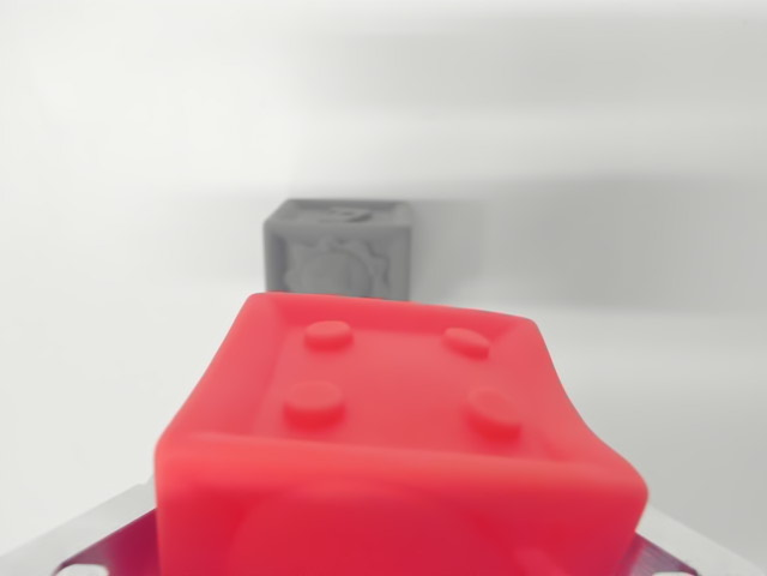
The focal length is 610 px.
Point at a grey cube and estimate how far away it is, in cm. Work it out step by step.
Position in the image: (328, 246)
Endpoints: (265, 244), (409, 251)
Apparent span = √((409 - 265)² + (251 - 244)²) = 144 px
Physical span ≈ 5.2 cm
Depth = focal length · physical span / apparent span = 610 · 5.2 / 144 = 22.0 cm
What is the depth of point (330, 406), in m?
0.07
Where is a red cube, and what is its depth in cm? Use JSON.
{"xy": [355, 437], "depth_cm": 7.1}
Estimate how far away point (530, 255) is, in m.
0.27
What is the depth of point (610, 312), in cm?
28.1
